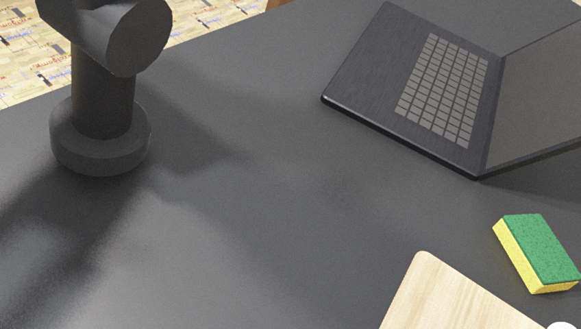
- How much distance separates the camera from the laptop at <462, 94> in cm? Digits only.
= 79.6
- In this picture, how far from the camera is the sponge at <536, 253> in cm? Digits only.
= 58.6
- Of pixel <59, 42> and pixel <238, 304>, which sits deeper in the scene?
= pixel <59, 42>
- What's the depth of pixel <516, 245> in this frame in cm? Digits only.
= 59.6
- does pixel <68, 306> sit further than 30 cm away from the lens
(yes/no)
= yes
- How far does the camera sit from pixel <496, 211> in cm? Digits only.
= 65.6
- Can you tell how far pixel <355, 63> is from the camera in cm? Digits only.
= 76.7
